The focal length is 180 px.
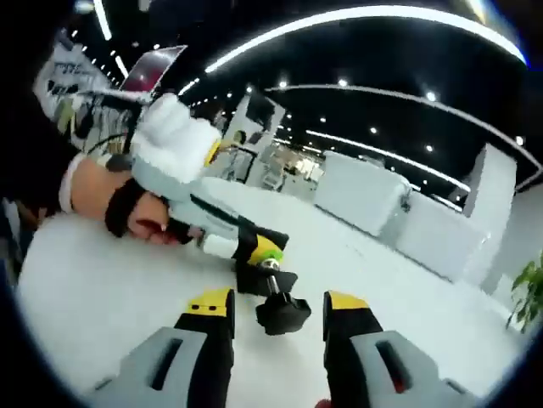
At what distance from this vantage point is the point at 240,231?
166mm

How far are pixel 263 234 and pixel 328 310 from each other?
0.393 feet

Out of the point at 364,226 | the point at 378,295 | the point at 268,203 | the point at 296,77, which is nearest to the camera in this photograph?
the point at 378,295

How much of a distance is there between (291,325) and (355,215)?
699mm

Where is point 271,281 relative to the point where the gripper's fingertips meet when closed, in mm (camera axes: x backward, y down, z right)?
(-13, 10, -18)

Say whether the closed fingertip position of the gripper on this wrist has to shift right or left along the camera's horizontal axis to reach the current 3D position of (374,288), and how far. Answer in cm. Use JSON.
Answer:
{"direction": "right", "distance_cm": 14.8}

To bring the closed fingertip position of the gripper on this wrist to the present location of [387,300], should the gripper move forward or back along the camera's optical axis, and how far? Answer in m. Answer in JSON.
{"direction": "forward", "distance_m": 0.086}

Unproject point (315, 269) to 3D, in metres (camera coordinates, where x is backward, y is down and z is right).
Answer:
(-0.255, 0.097, 0.054)

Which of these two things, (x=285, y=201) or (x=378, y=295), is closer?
(x=378, y=295)

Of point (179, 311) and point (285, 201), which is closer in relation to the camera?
point (179, 311)

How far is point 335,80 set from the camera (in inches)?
107.90

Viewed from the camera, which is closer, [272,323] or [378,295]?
[272,323]

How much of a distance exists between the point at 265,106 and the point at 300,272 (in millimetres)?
2077

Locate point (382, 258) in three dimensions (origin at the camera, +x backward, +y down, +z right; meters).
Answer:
(-0.425, 0.151, 0.287)

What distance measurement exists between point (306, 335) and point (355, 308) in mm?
81

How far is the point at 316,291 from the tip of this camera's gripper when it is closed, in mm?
92

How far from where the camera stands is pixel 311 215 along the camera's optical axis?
0.625 metres

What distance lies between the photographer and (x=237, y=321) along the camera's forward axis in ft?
0.386

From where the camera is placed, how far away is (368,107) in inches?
124.68

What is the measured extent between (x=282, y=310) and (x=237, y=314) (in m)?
0.054

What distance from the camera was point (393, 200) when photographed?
0.604 meters

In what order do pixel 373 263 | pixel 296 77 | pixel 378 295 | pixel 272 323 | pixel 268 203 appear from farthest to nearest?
1. pixel 296 77
2. pixel 268 203
3. pixel 373 263
4. pixel 378 295
5. pixel 272 323

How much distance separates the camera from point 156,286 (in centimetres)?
11.1

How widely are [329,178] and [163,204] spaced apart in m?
0.766

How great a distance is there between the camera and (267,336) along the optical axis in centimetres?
11.3

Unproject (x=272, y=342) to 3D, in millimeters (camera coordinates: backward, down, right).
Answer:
(-108, 107, -5)

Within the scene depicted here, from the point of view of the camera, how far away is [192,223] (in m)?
0.133
